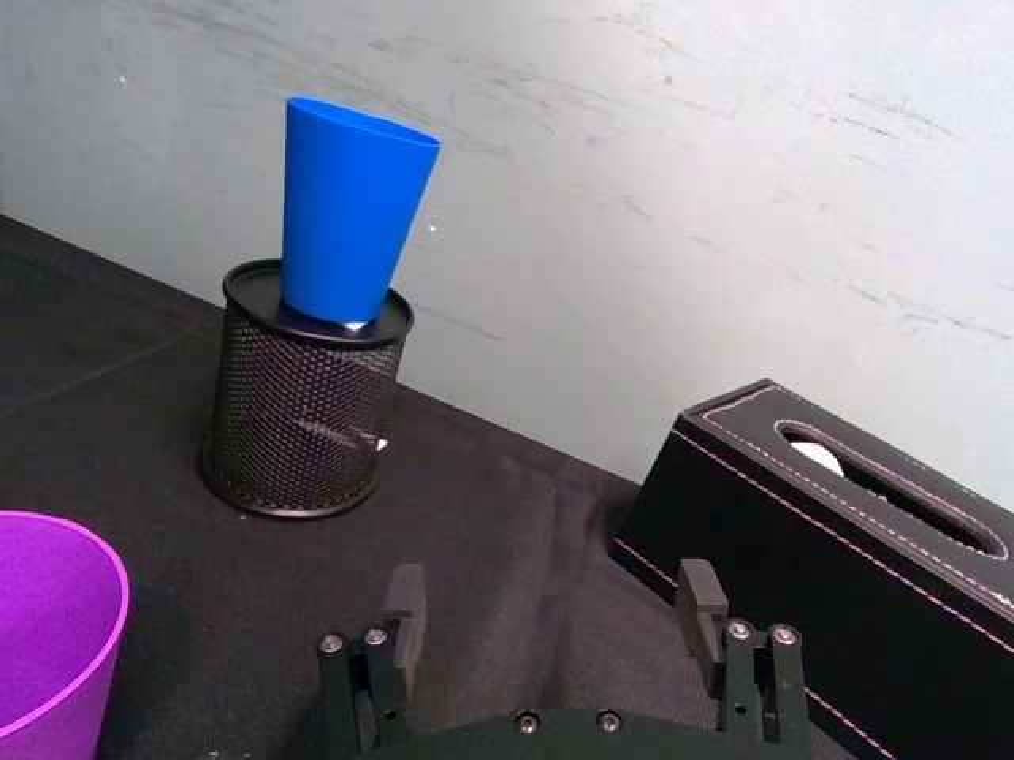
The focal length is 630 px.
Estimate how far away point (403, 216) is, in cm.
25.4
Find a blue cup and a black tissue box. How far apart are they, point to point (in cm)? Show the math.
Blue cup: at (357, 167), depth ≈ 23.1 cm
Black tissue box: at (881, 558), depth ≈ 25.3 cm
Gap in the image plane ≈ 25.8 cm
Depth gap = 25.3 - 23.1 = 2.2 cm
Distance = sqrt(gap in the image plane^2 + depth gap^2) = sqrt(25.8^2 + 2.2^2) = 25.9 cm
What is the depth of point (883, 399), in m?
0.594
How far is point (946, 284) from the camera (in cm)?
54.3
